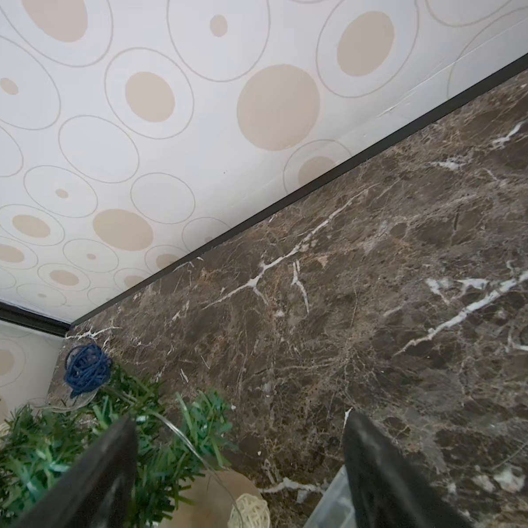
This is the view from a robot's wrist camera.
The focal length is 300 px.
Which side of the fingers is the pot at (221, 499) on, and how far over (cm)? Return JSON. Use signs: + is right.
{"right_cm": -2}

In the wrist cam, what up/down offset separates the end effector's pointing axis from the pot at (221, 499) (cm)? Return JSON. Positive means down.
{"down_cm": 20}

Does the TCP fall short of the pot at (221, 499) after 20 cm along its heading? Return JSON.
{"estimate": false}

